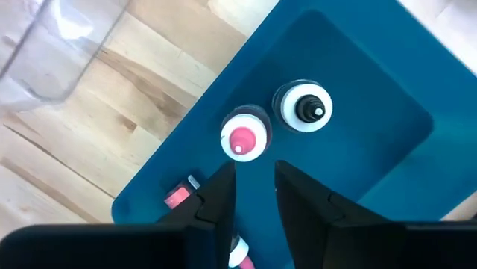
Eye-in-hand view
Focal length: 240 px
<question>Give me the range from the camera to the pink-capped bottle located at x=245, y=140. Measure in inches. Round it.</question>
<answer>5</answer>
